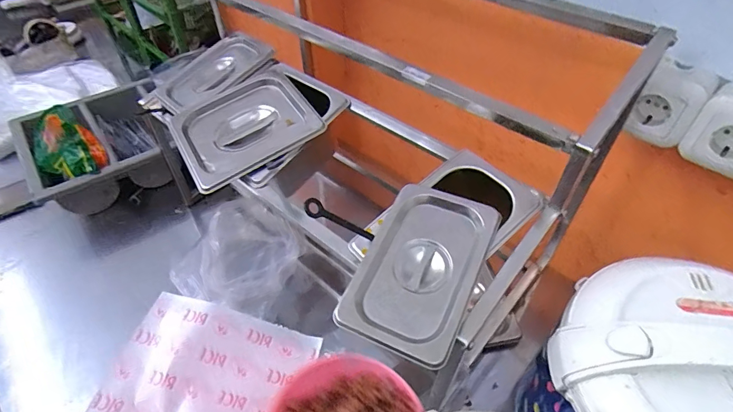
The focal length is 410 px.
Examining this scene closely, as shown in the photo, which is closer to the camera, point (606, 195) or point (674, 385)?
point (674, 385)

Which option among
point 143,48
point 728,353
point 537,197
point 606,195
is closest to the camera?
point 728,353

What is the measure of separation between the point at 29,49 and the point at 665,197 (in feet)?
4.58

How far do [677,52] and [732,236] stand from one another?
0.25 meters

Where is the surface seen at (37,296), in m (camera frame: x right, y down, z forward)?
(-0.602, 0.167, 0.758)

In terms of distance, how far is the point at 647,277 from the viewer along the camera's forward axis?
1.303 ft

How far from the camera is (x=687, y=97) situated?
17.60 inches

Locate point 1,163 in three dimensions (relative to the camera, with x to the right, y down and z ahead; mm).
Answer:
(-741, -86, 841)

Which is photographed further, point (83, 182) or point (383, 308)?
point (83, 182)

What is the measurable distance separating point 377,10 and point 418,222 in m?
0.47

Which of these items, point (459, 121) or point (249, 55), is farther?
point (459, 121)

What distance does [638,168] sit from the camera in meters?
0.58

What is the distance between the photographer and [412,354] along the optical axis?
353 millimetres

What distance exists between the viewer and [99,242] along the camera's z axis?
778 mm

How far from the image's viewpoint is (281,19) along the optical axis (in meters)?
0.57

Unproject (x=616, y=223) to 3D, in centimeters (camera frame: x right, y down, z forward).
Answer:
(38.2, 2.7, 63.2)

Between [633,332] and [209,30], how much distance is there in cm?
111.0

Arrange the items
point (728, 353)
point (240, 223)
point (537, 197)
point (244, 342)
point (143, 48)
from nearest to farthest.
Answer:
point (728, 353) → point (537, 197) → point (244, 342) → point (240, 223) → point (143, 48)

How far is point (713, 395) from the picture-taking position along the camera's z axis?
0.33m

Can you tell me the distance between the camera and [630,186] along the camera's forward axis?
595mm

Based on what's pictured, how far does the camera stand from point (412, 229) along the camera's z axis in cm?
42.8

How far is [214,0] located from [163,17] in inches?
18.71

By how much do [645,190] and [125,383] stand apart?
739 millimetres
